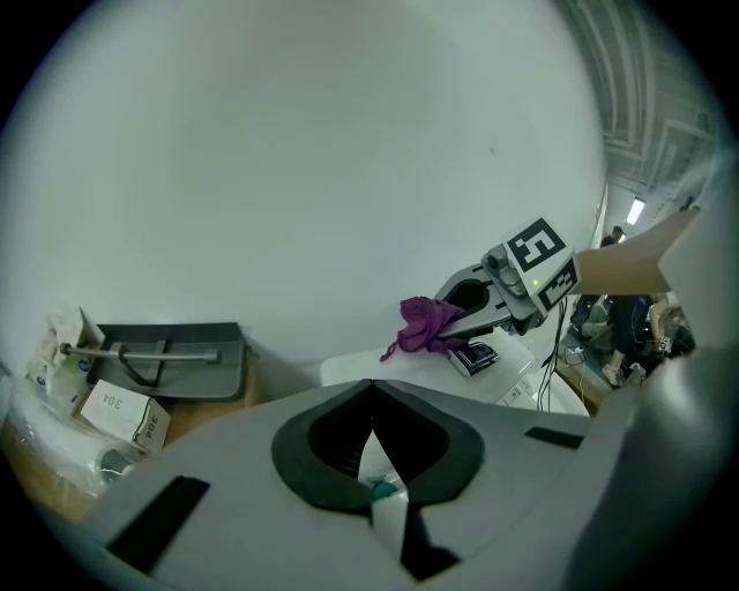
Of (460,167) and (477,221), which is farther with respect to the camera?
(477,221)

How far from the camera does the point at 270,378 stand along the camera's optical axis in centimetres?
29.9

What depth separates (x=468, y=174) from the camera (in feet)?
0.801

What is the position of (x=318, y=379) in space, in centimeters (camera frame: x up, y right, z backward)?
(-18.3, -11.4, -34.8)

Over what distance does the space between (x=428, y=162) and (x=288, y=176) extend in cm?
19.4

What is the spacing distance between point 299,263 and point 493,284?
0.836 feet

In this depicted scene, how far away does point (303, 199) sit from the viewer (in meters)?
0.184

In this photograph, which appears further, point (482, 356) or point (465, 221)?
point (465, 221)

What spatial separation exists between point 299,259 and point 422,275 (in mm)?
212

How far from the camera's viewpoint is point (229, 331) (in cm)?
21.5

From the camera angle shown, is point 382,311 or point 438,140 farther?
point 382,311

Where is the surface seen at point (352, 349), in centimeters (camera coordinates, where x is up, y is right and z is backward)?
(-11.0, -3.6, -34.1)

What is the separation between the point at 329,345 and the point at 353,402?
0.802ft

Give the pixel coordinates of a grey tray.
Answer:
(173, 353)

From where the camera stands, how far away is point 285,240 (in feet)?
0.656

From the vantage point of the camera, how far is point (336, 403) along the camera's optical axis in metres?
0.074

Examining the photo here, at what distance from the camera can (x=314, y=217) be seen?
0.200 meters

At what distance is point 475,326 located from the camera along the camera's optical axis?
188 millimetres
